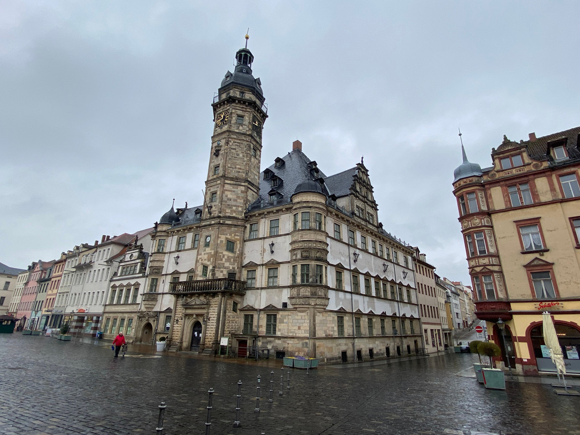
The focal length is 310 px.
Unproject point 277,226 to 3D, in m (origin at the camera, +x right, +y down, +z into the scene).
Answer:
(-1.21, 0.92, 29.89)

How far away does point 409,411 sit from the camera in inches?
392

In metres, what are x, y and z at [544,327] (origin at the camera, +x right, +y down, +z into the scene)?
(13.56, 5.85, 16.41)

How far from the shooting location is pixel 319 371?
20183 millimetres

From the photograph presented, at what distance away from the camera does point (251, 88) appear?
37446mm

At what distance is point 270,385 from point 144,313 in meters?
30.4

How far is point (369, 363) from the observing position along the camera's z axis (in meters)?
27.1

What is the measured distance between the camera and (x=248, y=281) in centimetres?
2986

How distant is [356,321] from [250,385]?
18018 mm

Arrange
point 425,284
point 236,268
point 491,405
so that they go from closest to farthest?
point 491,405 < point 236,268 < point 425,284

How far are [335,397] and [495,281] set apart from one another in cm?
1596

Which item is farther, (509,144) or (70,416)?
(509,144)

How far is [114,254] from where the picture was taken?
49364 mm

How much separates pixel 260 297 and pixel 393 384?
15121mm

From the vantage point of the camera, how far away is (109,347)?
30886mm

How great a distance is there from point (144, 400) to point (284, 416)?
4749mm

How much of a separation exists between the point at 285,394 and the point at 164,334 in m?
26.9

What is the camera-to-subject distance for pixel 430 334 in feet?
149

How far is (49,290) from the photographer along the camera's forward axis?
6416cm

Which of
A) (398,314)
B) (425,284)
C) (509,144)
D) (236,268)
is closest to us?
(509,144)

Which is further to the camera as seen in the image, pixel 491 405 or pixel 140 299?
pixel 140 299

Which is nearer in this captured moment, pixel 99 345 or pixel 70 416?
pixel 70 416

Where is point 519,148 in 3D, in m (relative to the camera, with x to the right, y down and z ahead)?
(16.95, -5.10, 22.68)
